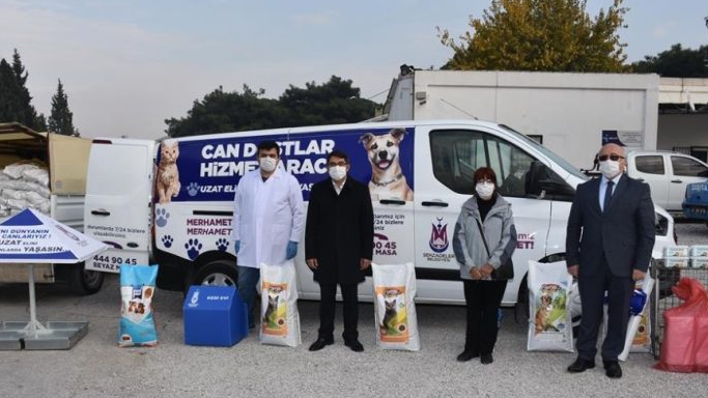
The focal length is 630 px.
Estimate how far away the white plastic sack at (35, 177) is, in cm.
783.6
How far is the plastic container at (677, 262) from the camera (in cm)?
511.7
